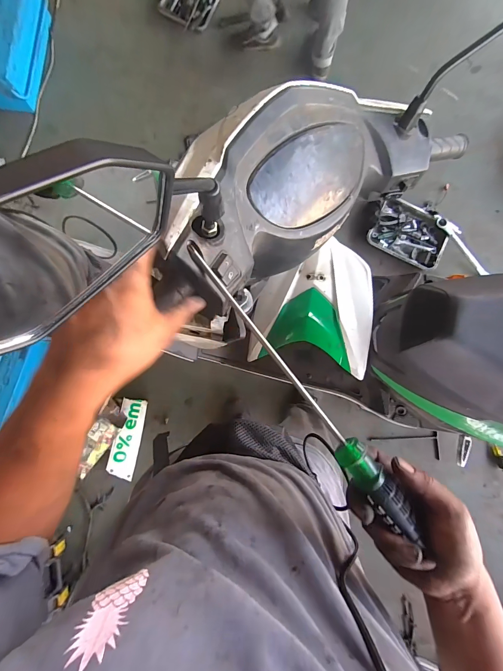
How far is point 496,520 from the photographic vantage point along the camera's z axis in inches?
53.29

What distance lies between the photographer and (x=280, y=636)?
19.9cm

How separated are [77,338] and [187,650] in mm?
205

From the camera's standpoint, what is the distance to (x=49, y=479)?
0.245 metres

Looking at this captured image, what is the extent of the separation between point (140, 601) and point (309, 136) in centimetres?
46.6

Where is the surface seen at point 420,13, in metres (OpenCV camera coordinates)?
(0.942, -1.798, 1.739)

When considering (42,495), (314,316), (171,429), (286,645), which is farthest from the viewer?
(171,429)

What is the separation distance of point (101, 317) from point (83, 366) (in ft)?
0.116

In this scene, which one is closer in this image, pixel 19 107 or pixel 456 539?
pixel 456 539

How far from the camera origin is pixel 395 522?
0.267m

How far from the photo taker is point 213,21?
1544 mm

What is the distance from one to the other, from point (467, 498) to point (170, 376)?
138.5 centimetres

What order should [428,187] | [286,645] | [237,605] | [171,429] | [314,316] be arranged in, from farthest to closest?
1. [428,187]
2. [171,429]
3. [314,316]
4. [237,605]
5. [286,645]

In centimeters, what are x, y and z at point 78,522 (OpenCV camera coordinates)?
(-69.4, 74.9, 125.0)

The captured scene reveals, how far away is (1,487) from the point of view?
0.765 feet

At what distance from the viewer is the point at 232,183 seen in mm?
326

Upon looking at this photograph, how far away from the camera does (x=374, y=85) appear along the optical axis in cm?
152.6

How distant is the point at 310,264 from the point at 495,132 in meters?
1.290

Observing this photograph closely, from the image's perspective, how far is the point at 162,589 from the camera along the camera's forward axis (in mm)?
220

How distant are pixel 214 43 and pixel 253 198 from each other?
5.819 ft

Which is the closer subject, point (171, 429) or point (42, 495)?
point (42, 495)

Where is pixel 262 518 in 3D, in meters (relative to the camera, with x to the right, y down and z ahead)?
(0.010, 0.181, 0.309)

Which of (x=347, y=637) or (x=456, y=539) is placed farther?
(x=456, y=539)
